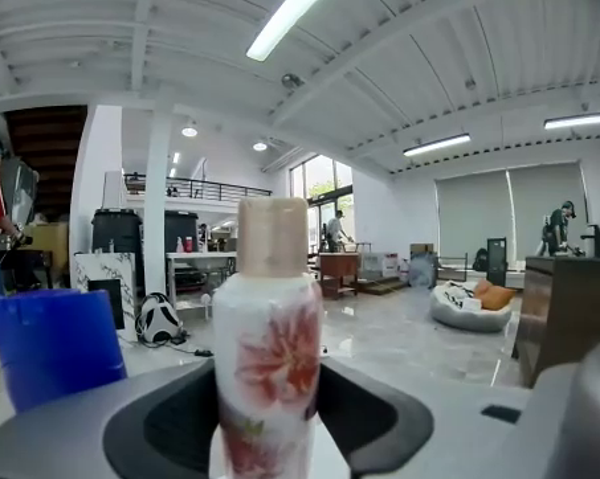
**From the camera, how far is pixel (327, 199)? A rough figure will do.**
24 feet

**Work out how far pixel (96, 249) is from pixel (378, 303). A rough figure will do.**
12 feet

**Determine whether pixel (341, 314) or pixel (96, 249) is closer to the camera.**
pixel (96, 249)

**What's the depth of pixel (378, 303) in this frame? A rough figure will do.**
10 feet

